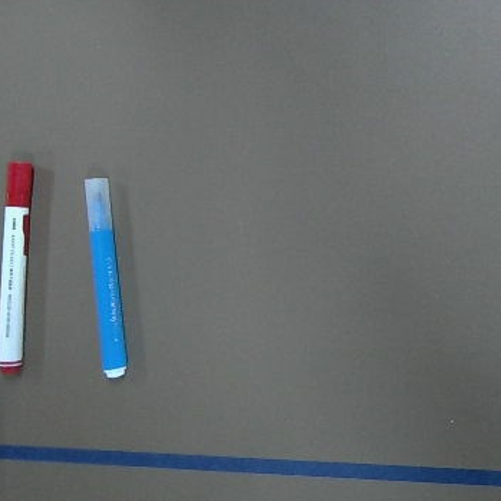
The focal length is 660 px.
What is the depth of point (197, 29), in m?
0.448
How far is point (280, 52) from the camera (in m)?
0.440
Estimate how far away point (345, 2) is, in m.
0.435
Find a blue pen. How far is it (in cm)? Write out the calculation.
Position in the image: (114, 350)
Endpoints: (95, 179), (116, 376)
Span in the image = sqrt((116 - 95)^2 + (376 - 179)^2) = 198 px
Actual span ≈ 13.2 cm
Distance from the camera = focal length * actual span / span in the image = 660 * 13.2 / 198 = 44.0 cm
